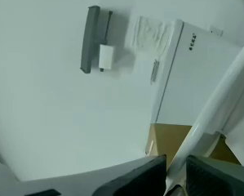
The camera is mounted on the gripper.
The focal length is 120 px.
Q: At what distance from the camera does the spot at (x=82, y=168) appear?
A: Somewhere near 110.5 centimetres.
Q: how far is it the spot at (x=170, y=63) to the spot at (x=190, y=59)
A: Roughly 6.4 centimetres.
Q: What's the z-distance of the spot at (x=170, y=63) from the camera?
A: 33.1 centimetres or so.
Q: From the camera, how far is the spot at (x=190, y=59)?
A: It's about 31.0 centimetres away.
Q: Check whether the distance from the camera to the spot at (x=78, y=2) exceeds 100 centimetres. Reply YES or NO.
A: NO
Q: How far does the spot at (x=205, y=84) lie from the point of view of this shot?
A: The camera is 33.2 centimetres from the spot at (x=205, y=84).
